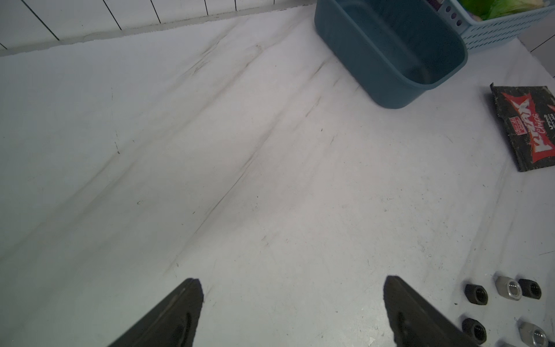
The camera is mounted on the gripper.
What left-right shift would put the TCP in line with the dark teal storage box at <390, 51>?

196 mm right.

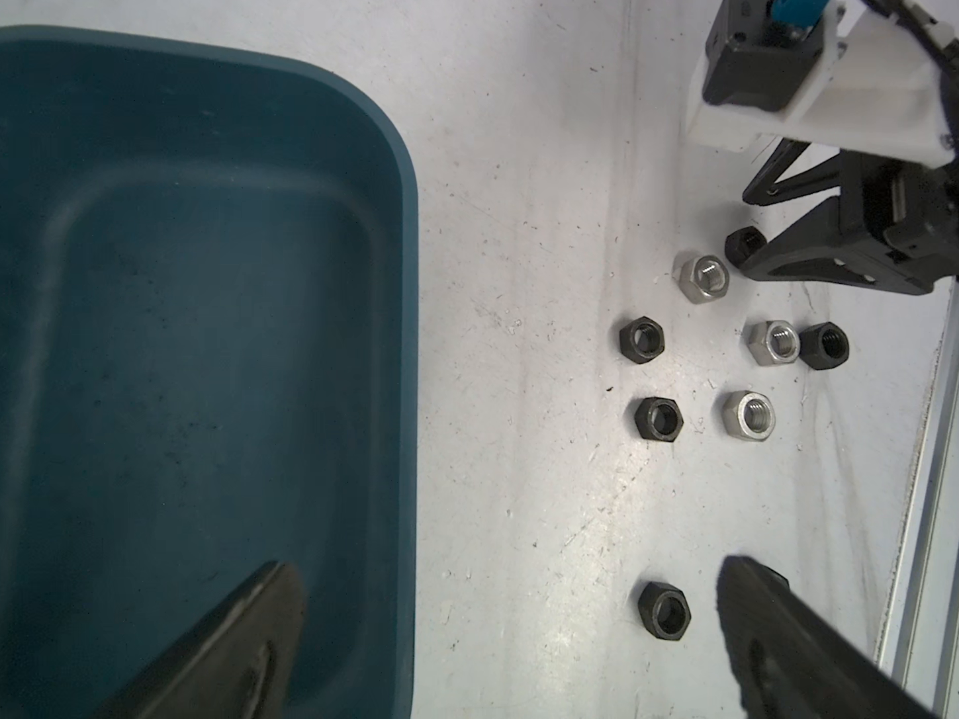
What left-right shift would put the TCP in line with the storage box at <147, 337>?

146 mm left.

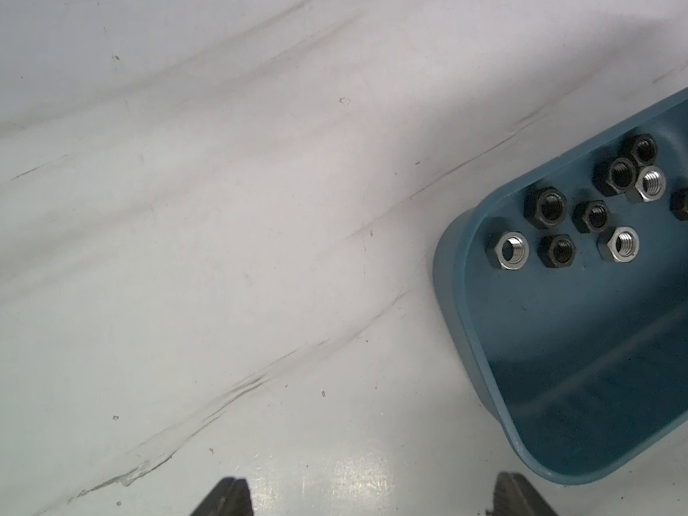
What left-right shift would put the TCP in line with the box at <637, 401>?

188 mm right.

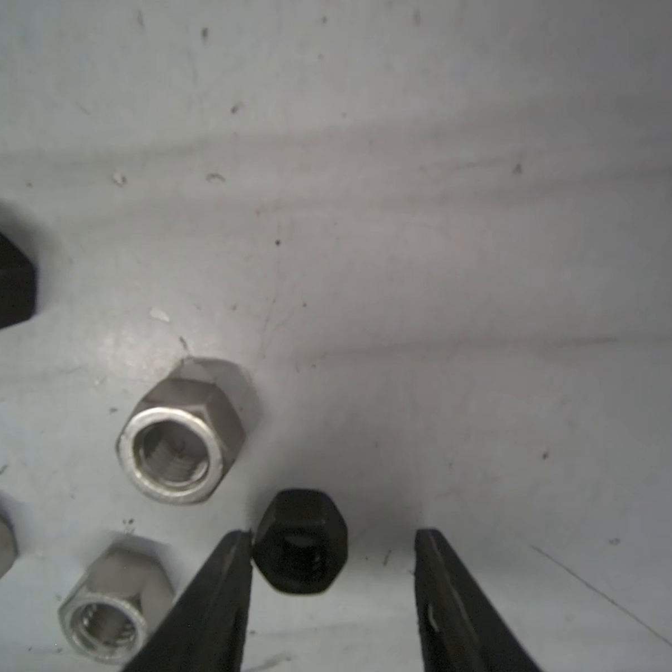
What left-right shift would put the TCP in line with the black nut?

8 mm left.

